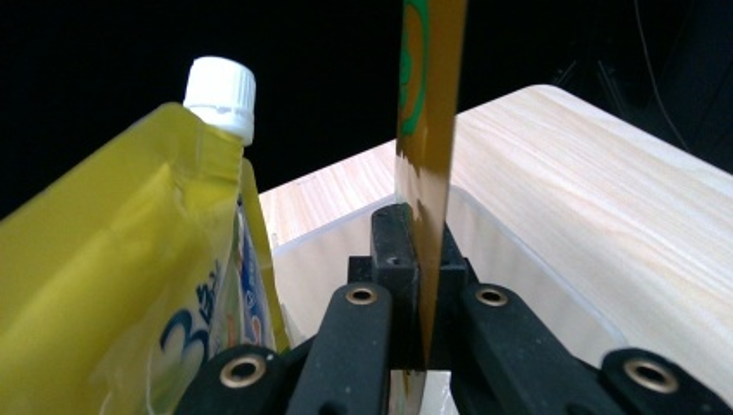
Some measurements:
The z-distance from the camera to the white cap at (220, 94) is 10.7cm.
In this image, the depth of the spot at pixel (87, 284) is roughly 6.2cm.
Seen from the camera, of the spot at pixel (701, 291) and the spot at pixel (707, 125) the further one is the spot at pixel (707, 125).
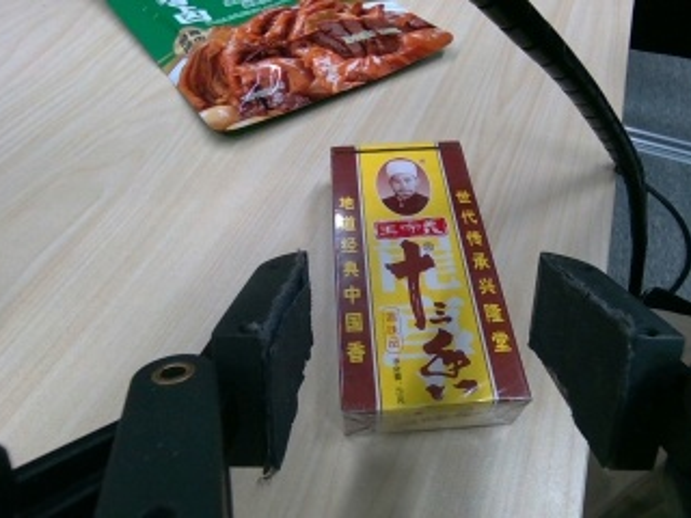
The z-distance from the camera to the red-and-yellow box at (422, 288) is 16.2cm.
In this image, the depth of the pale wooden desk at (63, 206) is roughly 22.6cm.
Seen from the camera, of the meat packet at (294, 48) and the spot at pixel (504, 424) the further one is the meat packet at (294, 48).
